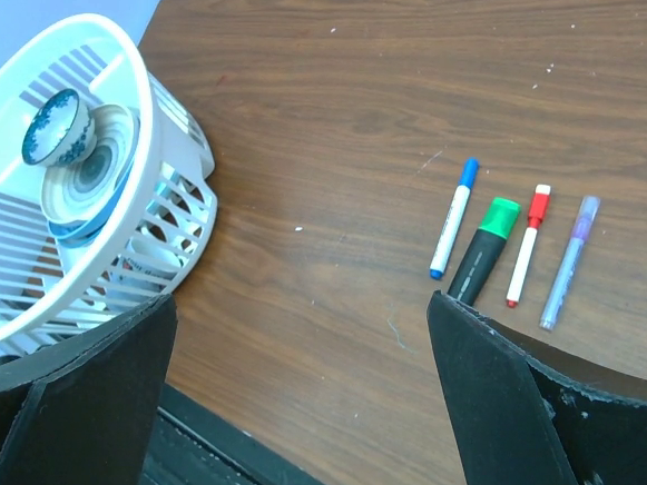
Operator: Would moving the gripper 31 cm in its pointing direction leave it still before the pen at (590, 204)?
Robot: No.
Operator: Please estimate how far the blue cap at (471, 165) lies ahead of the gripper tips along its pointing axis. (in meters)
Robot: 0.256 m from the fingertips.
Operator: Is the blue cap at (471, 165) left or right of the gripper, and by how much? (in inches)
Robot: Roughly 6.5 in right for the blue cap at (471, 165).
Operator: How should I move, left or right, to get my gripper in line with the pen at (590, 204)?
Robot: Easy: right.
